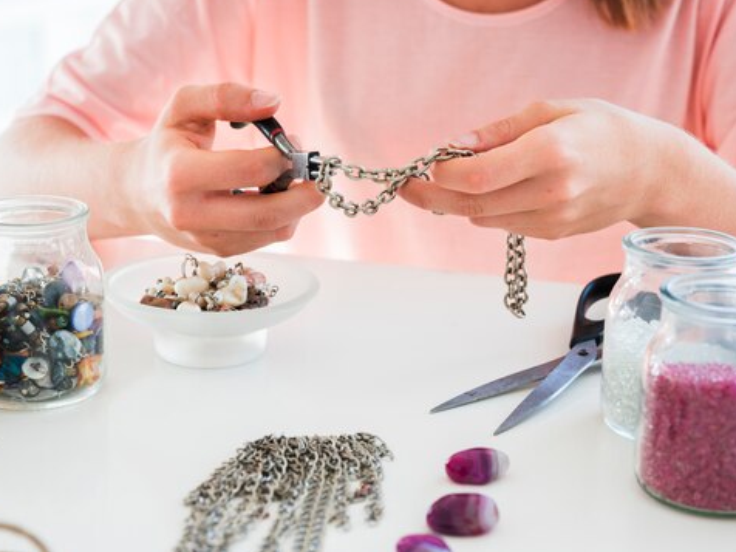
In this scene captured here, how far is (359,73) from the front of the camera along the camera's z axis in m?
1.41

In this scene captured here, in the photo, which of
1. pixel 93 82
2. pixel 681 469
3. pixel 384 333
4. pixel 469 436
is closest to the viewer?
pixel 681 469

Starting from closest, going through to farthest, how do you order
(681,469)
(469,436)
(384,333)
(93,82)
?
(681,469) → (469,436) → (384,333) → (93,82)

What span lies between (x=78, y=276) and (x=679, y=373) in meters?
0.47

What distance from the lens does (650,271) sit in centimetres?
81

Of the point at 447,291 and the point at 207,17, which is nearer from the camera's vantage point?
the point at 447,291

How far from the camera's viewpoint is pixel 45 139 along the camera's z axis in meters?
1.27

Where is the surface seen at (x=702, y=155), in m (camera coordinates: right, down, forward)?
(0.32, -0.12, 1.05)

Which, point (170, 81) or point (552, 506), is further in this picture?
point (170, 81)

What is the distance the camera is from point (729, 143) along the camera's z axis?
133 cm

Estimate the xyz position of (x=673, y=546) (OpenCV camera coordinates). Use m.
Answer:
(0.19, 0.17, 0.68)

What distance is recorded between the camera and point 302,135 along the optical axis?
149 cm

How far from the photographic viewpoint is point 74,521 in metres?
0.71

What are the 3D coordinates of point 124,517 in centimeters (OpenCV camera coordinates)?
(-15, 15, 71)

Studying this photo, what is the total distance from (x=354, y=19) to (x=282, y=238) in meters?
0.49

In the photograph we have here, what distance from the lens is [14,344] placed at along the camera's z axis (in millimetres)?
850

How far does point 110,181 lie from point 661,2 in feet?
2.25

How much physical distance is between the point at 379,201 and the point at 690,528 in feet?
1.22

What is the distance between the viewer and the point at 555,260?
1.41 meters

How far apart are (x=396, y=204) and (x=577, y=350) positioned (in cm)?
53

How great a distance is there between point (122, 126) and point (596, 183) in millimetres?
685

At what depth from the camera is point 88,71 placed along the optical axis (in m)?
1.37

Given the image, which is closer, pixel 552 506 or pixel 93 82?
pixel 552 506
